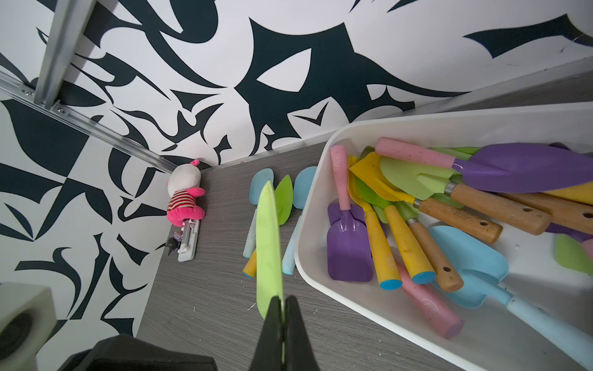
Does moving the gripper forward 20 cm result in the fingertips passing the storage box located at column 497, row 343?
Yes.
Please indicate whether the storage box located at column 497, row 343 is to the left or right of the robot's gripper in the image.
Right.
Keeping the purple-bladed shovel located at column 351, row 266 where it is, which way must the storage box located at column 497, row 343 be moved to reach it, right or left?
Left.
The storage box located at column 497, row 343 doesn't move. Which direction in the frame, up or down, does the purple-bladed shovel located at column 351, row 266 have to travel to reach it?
Down.
